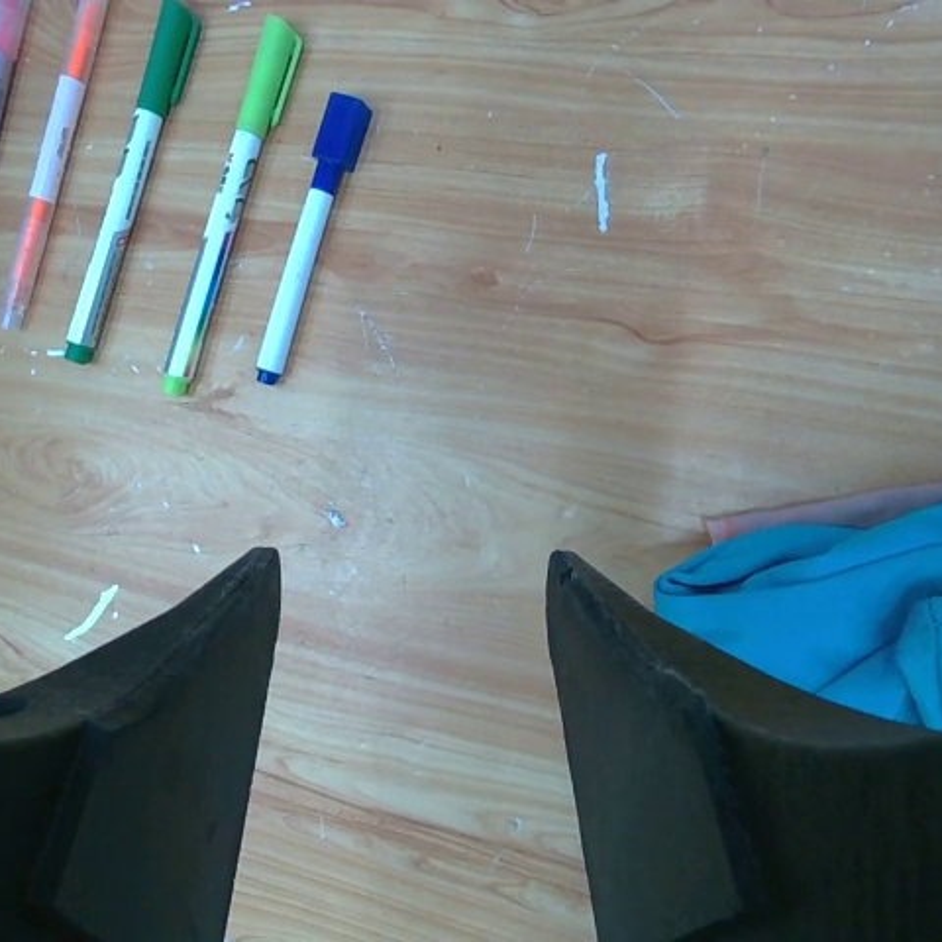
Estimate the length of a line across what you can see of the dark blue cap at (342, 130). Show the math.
Real size: about 3.3 cm
Edge pixels: (323, 190), (354, 97)
Apparent size = sqrt((354 - 323)^2 + (190 - 97)^2) = 98 px
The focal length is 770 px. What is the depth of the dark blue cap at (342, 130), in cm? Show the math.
Depth = focal length * real size / apparent size = 770 * 3.3 / 98 = 25.9 cm
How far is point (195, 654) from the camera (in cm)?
9.6
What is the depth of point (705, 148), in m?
0.24
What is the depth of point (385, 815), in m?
0.27
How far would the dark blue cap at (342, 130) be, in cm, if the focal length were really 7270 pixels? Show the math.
Depth = focal length * real size / apparent size = 7270 * 3.3 / 98 = 244.8 cm
